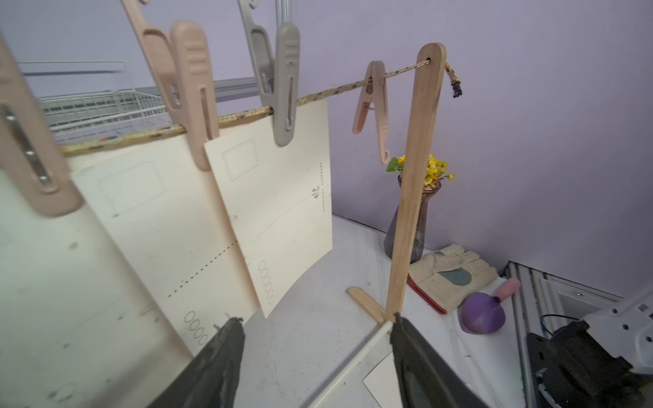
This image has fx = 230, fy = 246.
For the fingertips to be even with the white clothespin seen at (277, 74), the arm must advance 8 cm.
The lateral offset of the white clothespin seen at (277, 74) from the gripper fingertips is 2 cm to the left.
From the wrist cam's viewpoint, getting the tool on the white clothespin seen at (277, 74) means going up.
